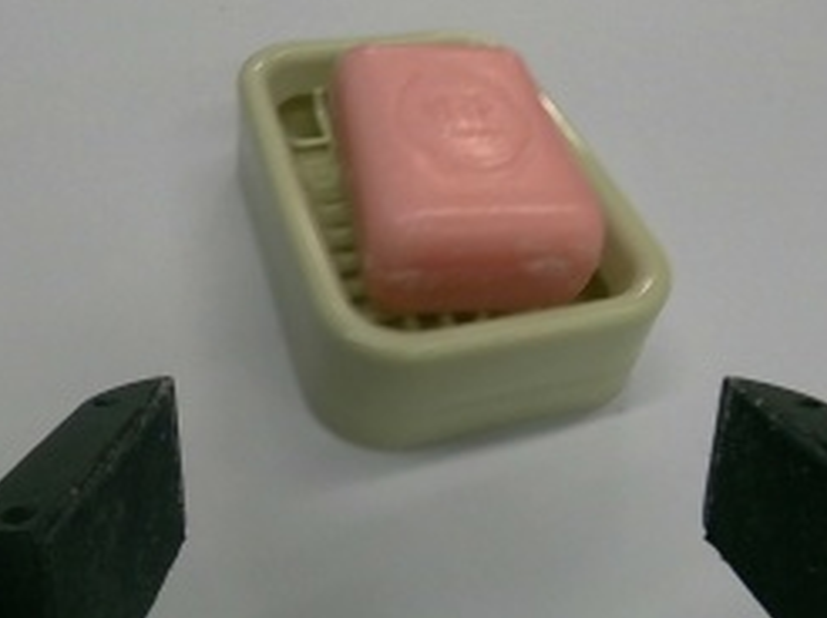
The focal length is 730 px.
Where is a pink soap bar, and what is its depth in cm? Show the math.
Position in the image: (479, 213)
Edges: (347, 178), (586, 178)
Apparent size = 586 − 347 = 239 px
Actual size ≈ 5.5 cm
Distance from the camera = focal length × actual size / apparent size = 730 × 5.5 / 239 = 16.8 cm
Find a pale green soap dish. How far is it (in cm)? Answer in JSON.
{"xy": [411, 381], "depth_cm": 15.3}
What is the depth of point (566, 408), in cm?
17.7
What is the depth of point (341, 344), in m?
0.153
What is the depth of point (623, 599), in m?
0.152
